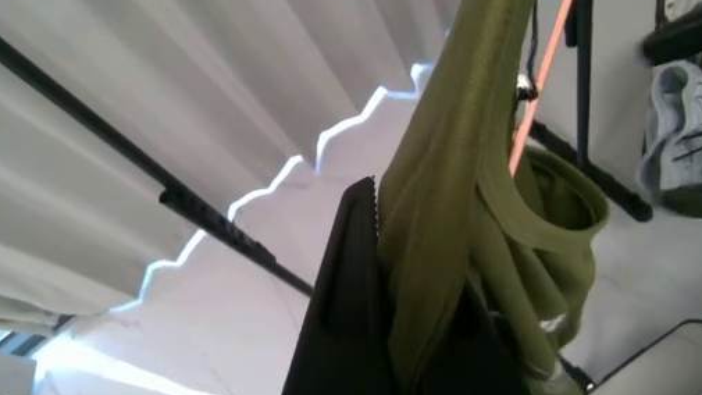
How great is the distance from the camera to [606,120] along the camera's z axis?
1244mm

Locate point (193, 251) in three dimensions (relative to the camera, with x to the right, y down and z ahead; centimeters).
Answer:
(-55.9, 19.1, 159.3)

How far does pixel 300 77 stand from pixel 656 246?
105.3 cm

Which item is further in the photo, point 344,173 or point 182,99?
point 344,173

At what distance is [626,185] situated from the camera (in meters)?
1.122

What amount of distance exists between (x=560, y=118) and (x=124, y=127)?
1219 millimetres

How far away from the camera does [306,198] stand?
1.524 m

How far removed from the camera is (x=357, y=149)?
153.9cm

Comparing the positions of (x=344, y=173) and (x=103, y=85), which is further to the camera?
(x=344, y=173)

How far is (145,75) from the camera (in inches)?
45.99

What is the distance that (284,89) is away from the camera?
141.8 cm

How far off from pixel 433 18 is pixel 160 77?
82.7cm

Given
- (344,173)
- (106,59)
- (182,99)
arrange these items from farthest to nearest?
1. (344,173)
2. (182,99)
3. (106,59)

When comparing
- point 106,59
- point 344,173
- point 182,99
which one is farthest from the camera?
point 344,173

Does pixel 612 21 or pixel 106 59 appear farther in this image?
pixel 612 21

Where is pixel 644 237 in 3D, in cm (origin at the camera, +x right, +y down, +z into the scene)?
(67.9, 9.2, 105.7)

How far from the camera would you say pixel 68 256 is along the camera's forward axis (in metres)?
1.379

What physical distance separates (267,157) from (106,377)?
0.907m

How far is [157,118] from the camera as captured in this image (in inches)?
49.81

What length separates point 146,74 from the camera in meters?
1.170

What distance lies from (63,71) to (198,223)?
0.688 metres

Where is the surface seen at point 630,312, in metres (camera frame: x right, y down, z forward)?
(0.610, 0.251, 0.993)

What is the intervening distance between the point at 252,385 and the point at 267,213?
22.24 inches
